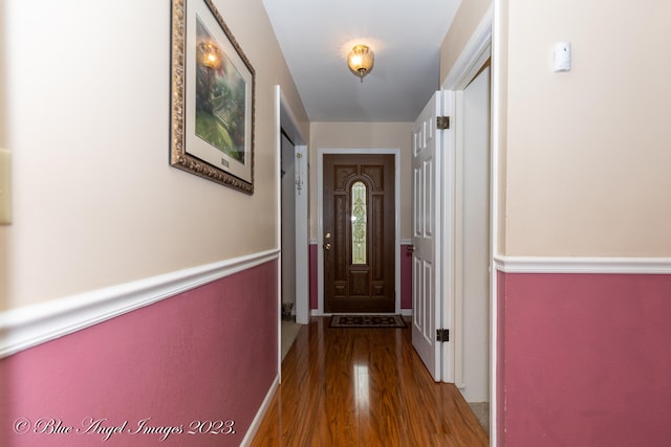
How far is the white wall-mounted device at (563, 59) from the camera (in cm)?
134.2
